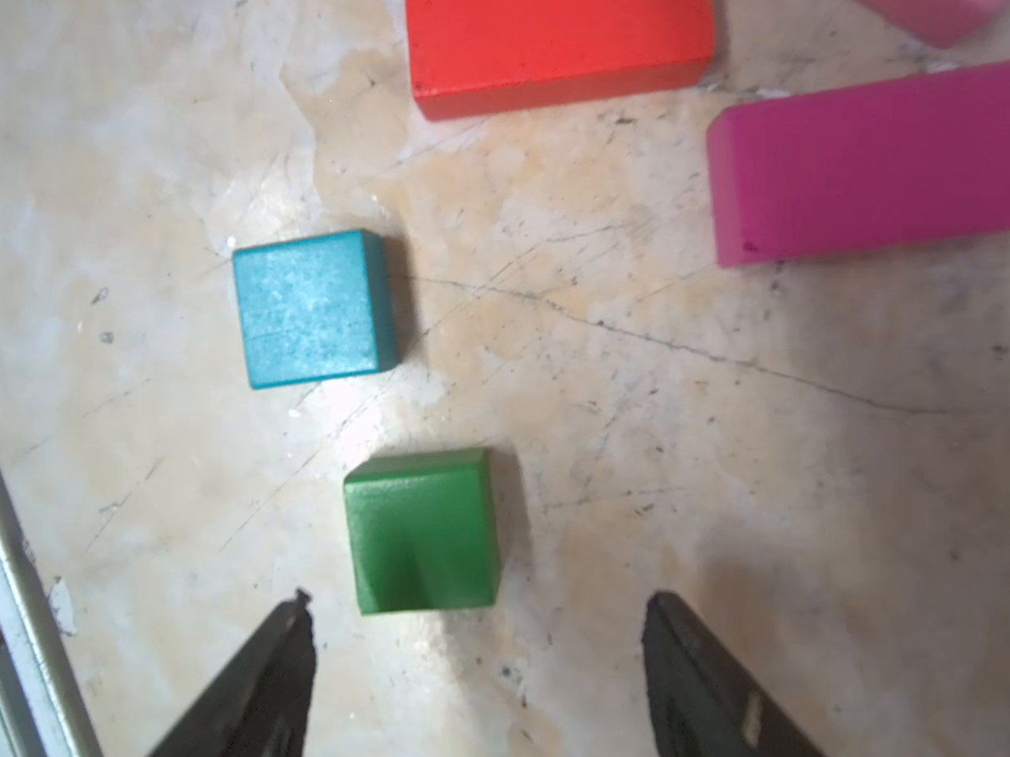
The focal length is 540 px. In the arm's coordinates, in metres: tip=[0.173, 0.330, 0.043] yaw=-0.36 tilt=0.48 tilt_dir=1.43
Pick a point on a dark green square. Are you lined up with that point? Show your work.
Dark green square: at (420, 530)
Spot straight below the gripper: (482, 594)
Gap right in the image ≈ -0.013 m
Gap up in the image ≈ 0.013 m
Image right, in the arm's axes = (cos(yaw), sin(yaw)) = (cos(-0.36), sin(-0.36)) = (0.936, -0.352)
Image up, in the arm's axes = (-sin(yaw), cos(yaw)) = (0.352, 0.936)
Move = gap right × image right + gap up × image up = -0.013 × (0.936, -0.352) + 0.013 × (0.352, 0.936) = (-0.008, 0.017) m
New position = tip + move = (0.173, 0.330) + (-0.008, 0.017) = (0.165, 0.347) m
Length of the move = √((-0.008)² + 0.017²) = 0.019 m
Lined up (within 0.02 m)? 0.019 < 0.02, so yes
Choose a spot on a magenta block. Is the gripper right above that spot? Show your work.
Magenta block: at (895, 161)
Spot straight below the gripper: (482, 594)
Gap right in the image ≈ 0.079 m
Gap up in the image ≈ 0.083 m
Image right, in the arm's axes = (cos(yaw), sin(yaw)) = (cos(-0.36), sin(-0.36)) = (0.936, -0.352)
Image up, in the arm's axes = (-sin(yaw), cos(yaw)) = (0.352, 0.936)
Move = gap right × image right + gap up × image up = 0.079 × (0.936, -0.352) + 0.083 × (0.352, 0.936) = (0.103, 0.050) m
New position = tip + move = (0.173, 0.330) + (0.103, 0.050) = (0.276, 0.380) m
Length of the move = √(0.103² + 0.050²) = 0.114 m
Lined up (within 0.02 m)? 0.114 ≥ 0.02, so no
